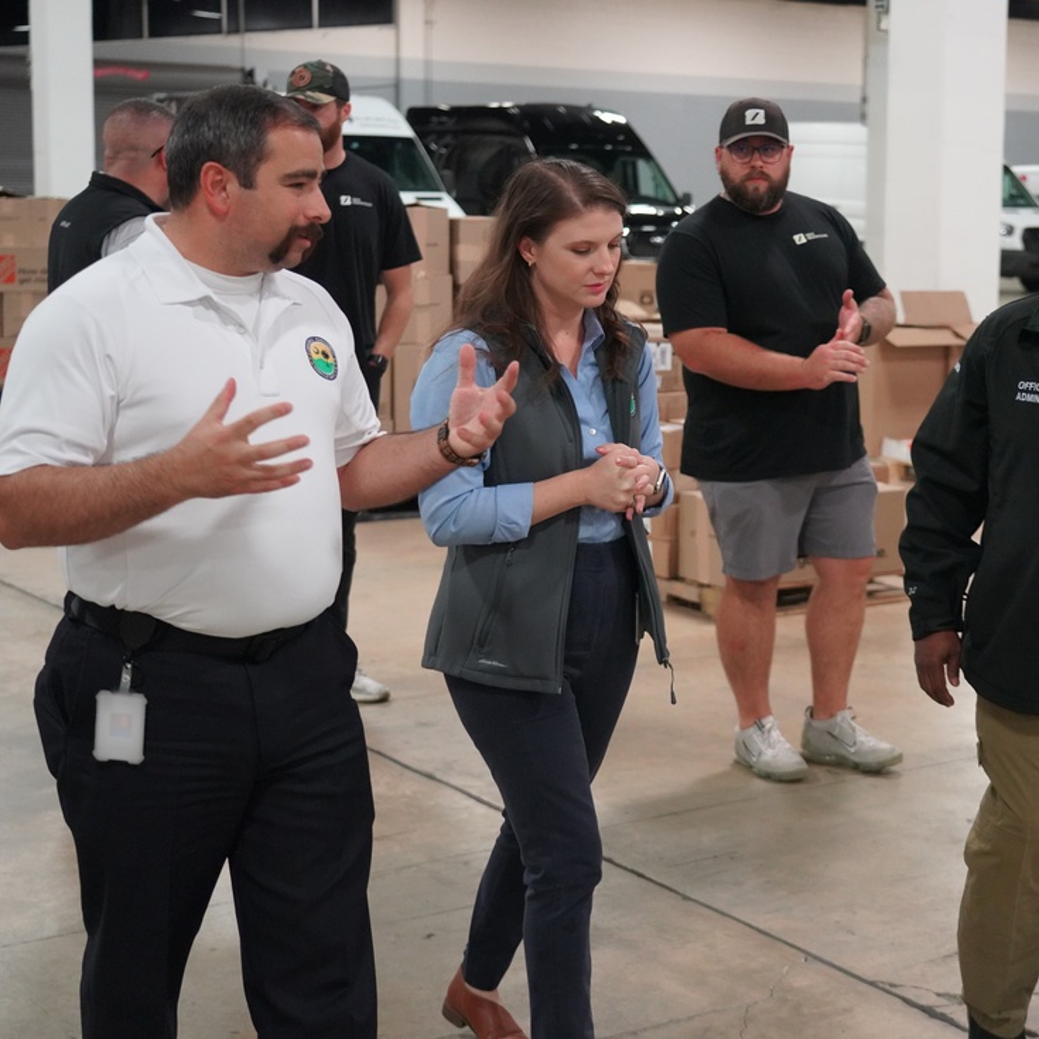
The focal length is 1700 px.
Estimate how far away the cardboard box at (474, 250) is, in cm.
872.7
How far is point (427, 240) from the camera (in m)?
8.500
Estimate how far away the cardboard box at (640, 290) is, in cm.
845.3
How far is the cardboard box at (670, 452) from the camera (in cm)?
705.5
